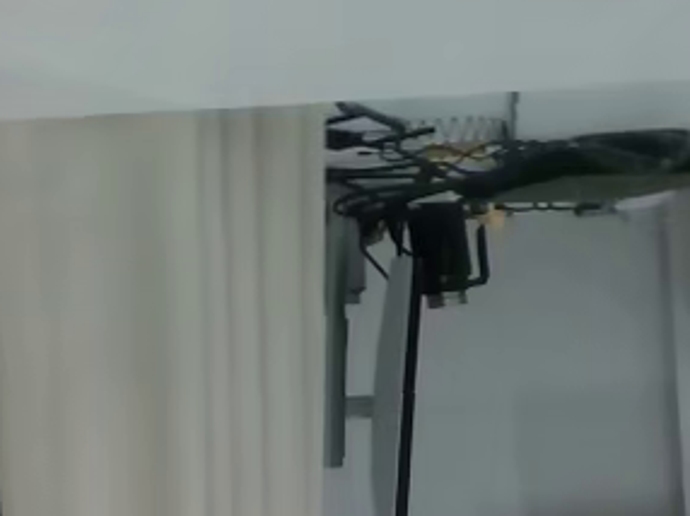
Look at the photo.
viewer distance to point x=114, y=317	80.2 centimeters
sensor-to-point x=305, y=1 distance	51.1 centimeters
point x=529, y=232 or point x=531, y=54 in front	Point x=531, y=54
point x=657, y=227 depth estimate	243.9 centimeters
point x=208, y=268 range from camera	82.9 centimeters
point x=449, y=478 z distance from camera	247.5 centimeters
point x=531, y=54 / point x=305, y=1 distance	13.9 centimeters
